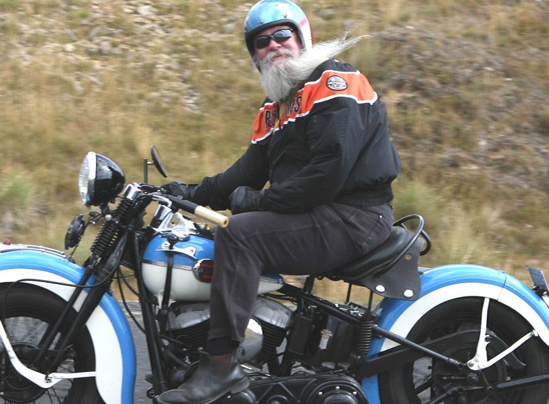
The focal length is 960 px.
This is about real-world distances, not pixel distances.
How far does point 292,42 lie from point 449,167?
791 centimetres

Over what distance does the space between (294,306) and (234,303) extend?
1.60ft

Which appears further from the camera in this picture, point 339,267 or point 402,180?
point 402,180

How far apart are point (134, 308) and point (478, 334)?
297 centimetres

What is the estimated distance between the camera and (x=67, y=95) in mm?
12623

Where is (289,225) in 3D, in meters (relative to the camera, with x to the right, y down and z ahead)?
(0.06, 0.10, 4.09)

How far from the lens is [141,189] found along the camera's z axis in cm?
418

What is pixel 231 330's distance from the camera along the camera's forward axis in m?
3.98

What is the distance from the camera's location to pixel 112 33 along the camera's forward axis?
14.1m

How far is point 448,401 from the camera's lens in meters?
4.42

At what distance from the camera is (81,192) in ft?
13.3

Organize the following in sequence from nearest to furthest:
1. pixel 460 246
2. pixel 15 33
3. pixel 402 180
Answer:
pixel 460 246, pixel 402 180, pixel 15 33

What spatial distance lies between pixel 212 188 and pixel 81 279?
83 centimetres

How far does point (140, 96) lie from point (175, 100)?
476mm

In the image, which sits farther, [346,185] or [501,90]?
[501,90]

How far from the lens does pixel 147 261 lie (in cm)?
414

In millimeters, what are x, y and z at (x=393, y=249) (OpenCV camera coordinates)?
(525, 207, 4229)

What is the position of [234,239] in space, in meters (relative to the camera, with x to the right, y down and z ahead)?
(-0.17, 0.16, 4.01)

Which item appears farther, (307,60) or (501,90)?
(501,90)

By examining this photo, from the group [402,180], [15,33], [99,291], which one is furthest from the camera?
[15,33]

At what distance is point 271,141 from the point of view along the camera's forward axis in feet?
14.3

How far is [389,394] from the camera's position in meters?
4.35

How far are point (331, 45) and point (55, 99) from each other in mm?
8741
